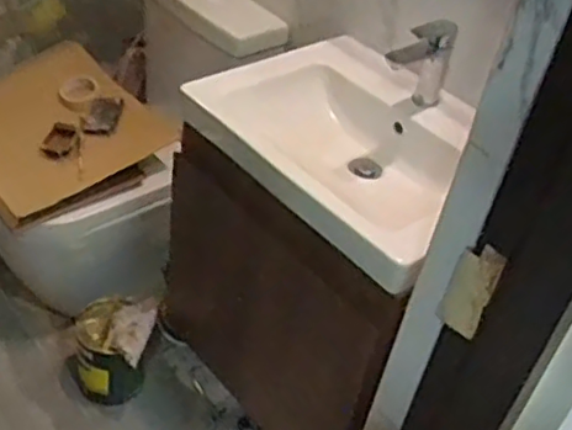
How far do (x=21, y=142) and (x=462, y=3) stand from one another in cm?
97.1

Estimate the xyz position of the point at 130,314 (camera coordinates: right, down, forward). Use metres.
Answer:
(-0.344, 0.220, 1.608)

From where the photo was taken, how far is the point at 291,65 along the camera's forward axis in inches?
52.92

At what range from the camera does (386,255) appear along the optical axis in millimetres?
1021

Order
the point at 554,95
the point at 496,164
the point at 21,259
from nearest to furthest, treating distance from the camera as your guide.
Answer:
the point at 554,95, the point at 496,164, the point at 21,259

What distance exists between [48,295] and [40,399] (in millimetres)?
235

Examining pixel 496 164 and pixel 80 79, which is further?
pixel 80 79

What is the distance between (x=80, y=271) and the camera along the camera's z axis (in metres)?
1.646

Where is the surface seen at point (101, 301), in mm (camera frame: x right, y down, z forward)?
(-426, 200, 1680)

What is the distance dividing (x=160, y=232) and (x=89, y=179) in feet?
0.646

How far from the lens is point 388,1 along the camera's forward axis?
1.358 metres

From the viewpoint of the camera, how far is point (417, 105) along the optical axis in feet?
4.205

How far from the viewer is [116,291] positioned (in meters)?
1.679

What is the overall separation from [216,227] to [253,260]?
102 millimetres

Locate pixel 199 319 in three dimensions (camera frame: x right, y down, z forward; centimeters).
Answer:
(-18.5, 22.3, 156.0)

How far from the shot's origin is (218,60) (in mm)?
1465

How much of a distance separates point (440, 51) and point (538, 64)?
0.644 m

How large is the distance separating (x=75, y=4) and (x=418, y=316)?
191.0 cm

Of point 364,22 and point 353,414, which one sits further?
point 364,22

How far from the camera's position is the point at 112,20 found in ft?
7.536

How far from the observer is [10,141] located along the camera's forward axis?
1593 millimetres

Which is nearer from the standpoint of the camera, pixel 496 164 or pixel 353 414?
pixel 496 164

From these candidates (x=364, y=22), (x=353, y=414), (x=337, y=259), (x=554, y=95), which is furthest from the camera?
(x=364, y=22)
